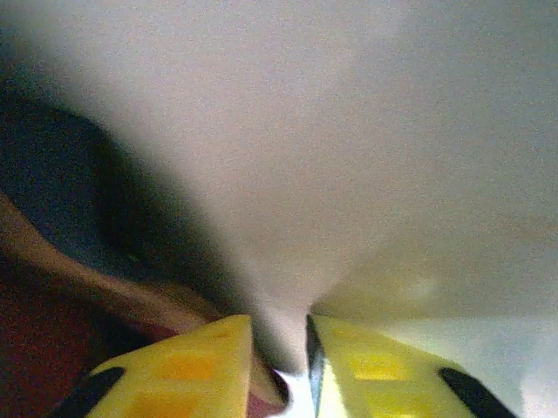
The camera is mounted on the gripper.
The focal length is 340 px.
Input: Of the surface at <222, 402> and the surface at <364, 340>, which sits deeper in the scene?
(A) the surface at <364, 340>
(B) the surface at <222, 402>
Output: A
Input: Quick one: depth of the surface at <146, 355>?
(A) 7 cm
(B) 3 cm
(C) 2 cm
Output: A
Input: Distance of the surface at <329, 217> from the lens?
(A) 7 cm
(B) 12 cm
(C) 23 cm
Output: A
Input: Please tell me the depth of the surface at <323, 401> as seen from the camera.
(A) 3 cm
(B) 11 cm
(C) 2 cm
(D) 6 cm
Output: D
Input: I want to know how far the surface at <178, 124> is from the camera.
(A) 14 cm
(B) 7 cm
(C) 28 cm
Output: B
